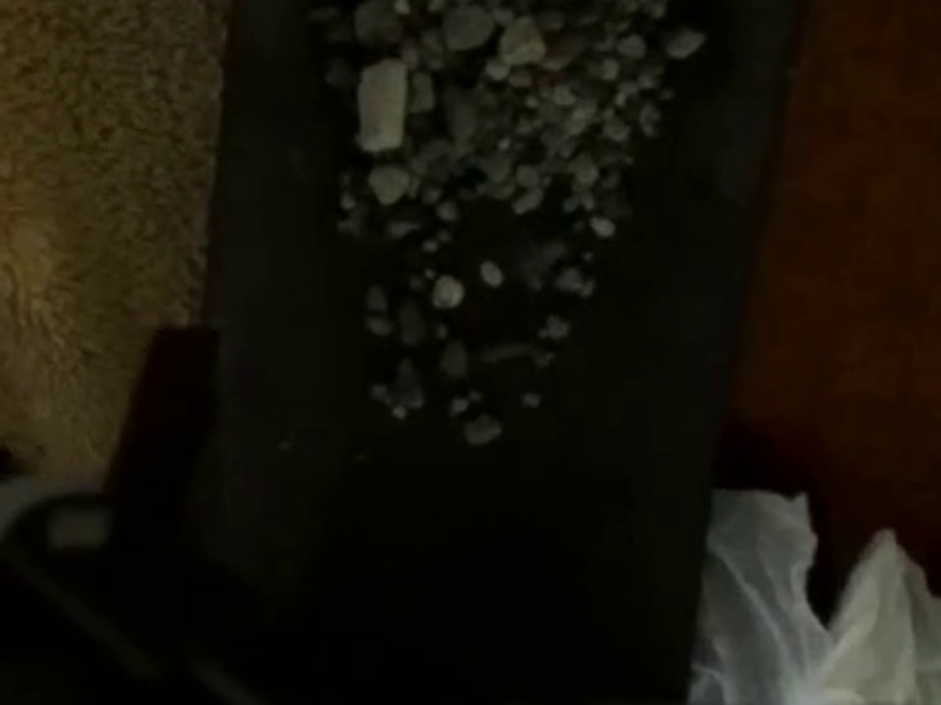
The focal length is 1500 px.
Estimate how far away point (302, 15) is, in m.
0.27
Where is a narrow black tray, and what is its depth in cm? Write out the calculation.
Location: (503, 550)
Edge pixels: (231, 47), (782, 96)
Apparent size = sqrt((782 - 231)^2 + (96 - 47)^2) = 553 px
Physical size ≈ 9.9 cm
Depth = focal length * physical size / apparent size = 1500 * 9.9 / 553 = 26.9 cm
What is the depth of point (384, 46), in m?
0.27
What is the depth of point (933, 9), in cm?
28.6
